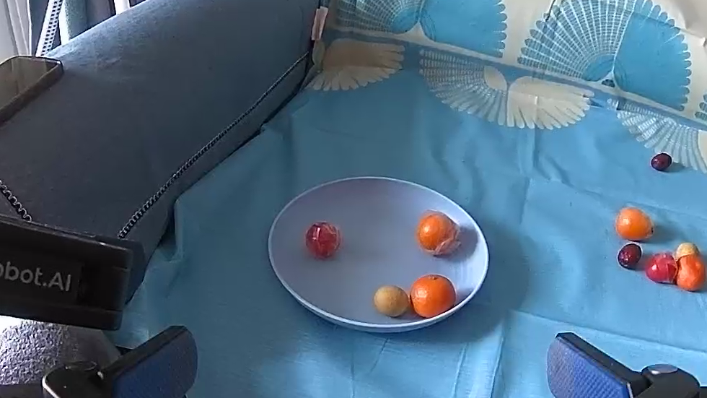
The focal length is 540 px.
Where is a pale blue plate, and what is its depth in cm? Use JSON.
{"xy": [371, 201], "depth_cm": 55.0}
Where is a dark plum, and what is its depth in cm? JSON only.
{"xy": [629, 257], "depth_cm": 50.1}
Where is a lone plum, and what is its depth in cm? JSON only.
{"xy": [660, 161], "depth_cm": 64.0}
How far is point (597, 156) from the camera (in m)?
0.662
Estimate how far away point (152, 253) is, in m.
0.477
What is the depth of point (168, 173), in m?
0.508
